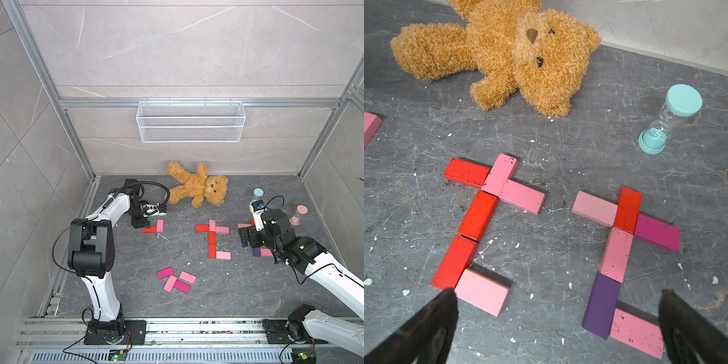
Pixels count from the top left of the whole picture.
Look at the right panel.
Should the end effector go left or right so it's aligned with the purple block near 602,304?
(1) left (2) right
(2) right
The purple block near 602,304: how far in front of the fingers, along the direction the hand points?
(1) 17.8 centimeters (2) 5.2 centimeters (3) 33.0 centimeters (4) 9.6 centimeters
(4) 9.6 centimeters
